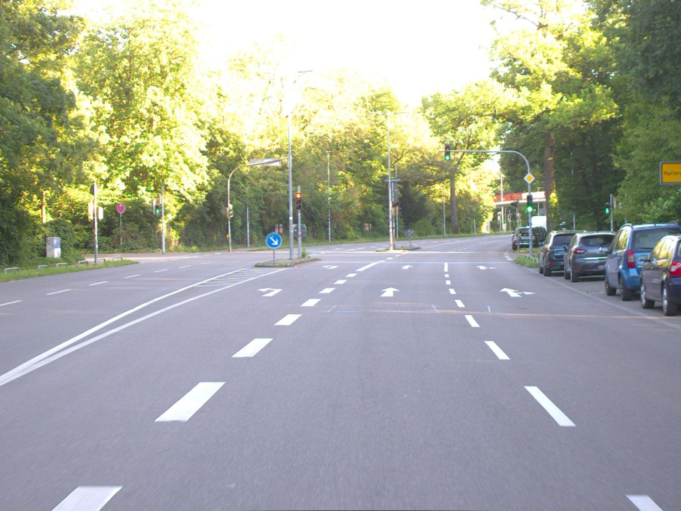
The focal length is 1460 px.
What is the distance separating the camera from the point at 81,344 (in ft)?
63.1

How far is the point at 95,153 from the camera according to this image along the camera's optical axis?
2501 inches

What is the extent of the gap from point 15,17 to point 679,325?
1223 inches

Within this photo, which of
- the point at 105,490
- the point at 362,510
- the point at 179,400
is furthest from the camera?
the point at 179,400

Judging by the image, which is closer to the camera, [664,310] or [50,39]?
[664,310]

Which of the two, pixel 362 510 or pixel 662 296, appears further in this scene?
pixel 662 296

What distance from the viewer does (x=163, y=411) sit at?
12.4 meters

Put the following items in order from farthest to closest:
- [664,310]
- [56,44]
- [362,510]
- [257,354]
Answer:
[56,44]
[664,310]
[257,354]
[362,510]

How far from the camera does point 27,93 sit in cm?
5026

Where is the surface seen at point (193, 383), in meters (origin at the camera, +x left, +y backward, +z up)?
(1.46, -14.54, -1.27)

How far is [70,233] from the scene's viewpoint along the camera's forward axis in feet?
234

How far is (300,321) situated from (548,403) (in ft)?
38.5

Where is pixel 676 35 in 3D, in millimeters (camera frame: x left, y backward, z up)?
(-9591, -41470, 6238)

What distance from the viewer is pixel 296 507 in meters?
8.10

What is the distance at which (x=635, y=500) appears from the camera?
8.42 m

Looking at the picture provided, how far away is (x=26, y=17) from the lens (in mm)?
49933

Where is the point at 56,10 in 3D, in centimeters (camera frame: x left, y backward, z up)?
(1068, -5496, 916)

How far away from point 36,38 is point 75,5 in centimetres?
288

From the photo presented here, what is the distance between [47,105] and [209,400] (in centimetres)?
4401

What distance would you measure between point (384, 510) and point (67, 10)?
4870cm

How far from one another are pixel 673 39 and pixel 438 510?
1383 inches

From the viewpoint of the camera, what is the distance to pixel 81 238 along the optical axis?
2815 inches

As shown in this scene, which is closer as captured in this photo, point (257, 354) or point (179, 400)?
point (179, 400)
